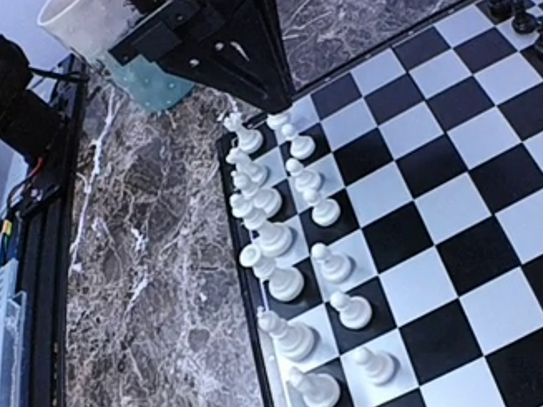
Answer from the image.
<question>What's the depth to the point at (407, 268), in centimetres? A rough figure will do. Number only.</question>
<answer>27</answer>
<question>What's the depth to the point at (482, 143), in centimetres? A rough figure will do. Number only.</question>
<answer>28</answer>
<question>What's the depth to the point at (60, 19), in centimetres? A rough figure will do. Number only.</question>
<answer>42</answer>
<question>What's the depth to the point at (97, 351), in centimetres? A rough figure will do. Number only.</question>
<answer>39</answer>
